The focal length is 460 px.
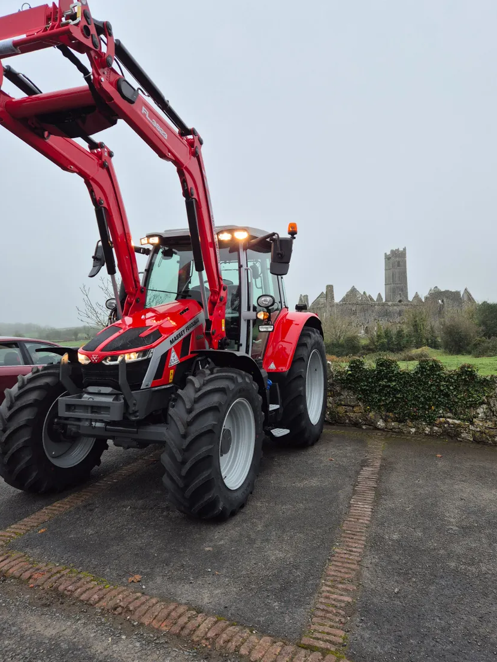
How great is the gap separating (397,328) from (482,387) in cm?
1146

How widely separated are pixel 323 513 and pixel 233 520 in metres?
0.75

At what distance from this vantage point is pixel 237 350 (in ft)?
16.1

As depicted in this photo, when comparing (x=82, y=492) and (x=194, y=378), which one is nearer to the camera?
(x=194, y=378)

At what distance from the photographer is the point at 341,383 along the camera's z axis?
6964 millimetres

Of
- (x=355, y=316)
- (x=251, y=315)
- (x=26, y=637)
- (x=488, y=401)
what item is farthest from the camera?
(x=355, y=316)

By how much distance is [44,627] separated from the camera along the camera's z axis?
2544mm

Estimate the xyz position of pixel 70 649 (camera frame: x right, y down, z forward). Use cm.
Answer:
(-89, 160, 237)

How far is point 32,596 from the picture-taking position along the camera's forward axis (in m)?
2.83

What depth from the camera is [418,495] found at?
4295 mm

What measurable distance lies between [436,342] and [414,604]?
568 inches

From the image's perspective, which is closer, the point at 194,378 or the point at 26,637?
the point at 26,637

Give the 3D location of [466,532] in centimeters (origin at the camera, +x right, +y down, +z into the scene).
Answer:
(167, 154, 356)

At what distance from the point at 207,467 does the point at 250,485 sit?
799 mm

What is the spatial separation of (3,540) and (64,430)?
98cm

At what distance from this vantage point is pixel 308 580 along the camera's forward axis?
2.93m

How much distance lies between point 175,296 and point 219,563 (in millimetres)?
2560

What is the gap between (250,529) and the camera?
142 inches

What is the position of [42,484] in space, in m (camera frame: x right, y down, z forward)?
(-1.81, 1.35, 4.11)

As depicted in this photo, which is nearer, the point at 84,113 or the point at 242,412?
the point at 84,113

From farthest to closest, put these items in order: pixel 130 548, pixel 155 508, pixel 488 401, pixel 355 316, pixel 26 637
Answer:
1. pixel 355 316
2. pixel 488 401
3. pixel 155 508
4. pixel 130 548
5. pixel 26 637

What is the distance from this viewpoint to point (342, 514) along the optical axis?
12.7 ft

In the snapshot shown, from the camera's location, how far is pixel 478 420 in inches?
236
